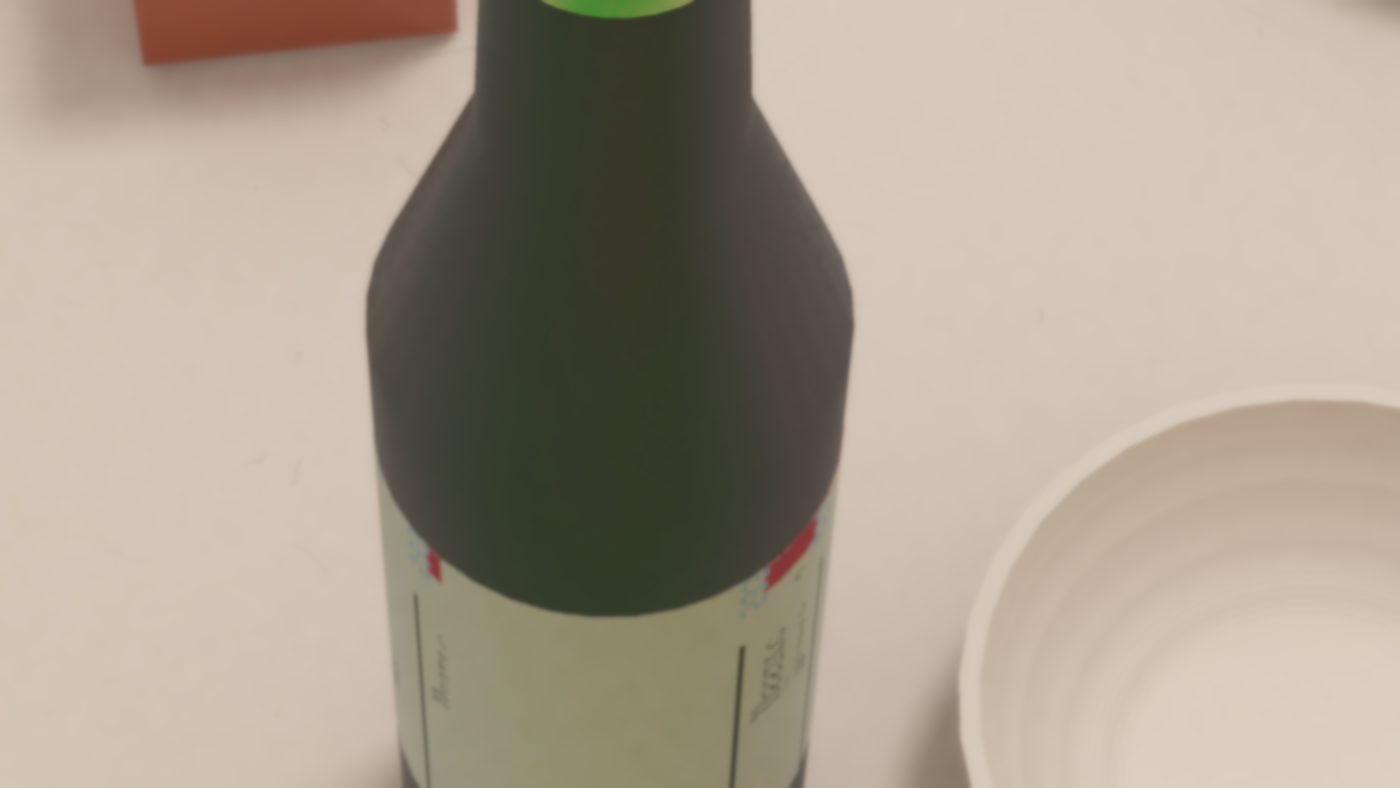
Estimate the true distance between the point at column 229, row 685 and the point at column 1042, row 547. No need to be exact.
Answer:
5in
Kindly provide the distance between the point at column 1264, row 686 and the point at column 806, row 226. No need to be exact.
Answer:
7in
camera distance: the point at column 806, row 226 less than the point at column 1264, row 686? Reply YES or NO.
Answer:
YES
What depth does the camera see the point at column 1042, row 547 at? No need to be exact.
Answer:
23in
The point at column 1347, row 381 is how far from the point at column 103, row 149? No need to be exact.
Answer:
8in
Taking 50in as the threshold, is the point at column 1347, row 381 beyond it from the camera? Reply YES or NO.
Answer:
NO
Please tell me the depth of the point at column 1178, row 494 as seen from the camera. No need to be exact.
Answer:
23in
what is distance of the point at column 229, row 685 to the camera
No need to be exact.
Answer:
23in
